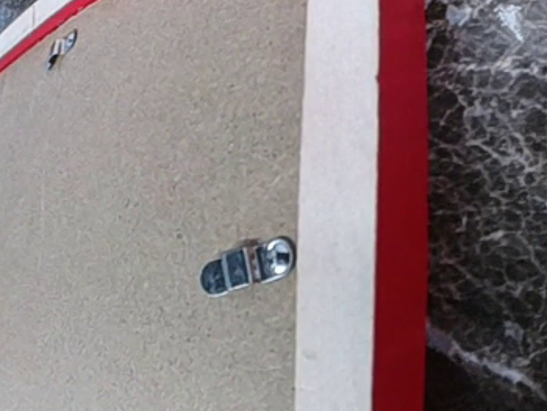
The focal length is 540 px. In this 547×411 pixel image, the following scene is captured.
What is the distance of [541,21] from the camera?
0.088m

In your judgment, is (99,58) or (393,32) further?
(99,58)

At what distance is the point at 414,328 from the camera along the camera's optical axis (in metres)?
0.092

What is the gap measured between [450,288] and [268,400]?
0.045 m

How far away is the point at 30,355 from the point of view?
7.21 inches

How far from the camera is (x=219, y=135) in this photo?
12.8 centimetres

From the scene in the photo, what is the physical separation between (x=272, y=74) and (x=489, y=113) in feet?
0.163

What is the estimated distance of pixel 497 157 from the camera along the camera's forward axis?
91 mm

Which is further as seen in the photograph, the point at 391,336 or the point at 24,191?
the point at 24,191

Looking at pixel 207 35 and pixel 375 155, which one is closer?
pixel 375 155

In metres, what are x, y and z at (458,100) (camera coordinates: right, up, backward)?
(0.035, 0.021, -0.098)

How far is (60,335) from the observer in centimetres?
16.8

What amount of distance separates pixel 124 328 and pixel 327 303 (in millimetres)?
77

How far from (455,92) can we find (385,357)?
0.052 m

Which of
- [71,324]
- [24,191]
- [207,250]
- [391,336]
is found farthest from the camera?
[24,191]

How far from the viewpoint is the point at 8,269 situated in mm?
203

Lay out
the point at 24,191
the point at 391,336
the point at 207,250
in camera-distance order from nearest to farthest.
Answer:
the point at 391,336, the point at 207,250, the point at 24,191

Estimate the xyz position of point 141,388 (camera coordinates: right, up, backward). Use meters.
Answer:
(-0.036, -0.048, -0.136)

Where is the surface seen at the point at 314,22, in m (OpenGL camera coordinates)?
(0.007, 0.036, -0.102)

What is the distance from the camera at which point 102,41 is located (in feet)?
0.572

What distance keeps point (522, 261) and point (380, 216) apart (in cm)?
2.7

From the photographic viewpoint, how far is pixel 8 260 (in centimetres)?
20.4

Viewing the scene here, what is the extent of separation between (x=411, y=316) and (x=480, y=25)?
58 millimetres
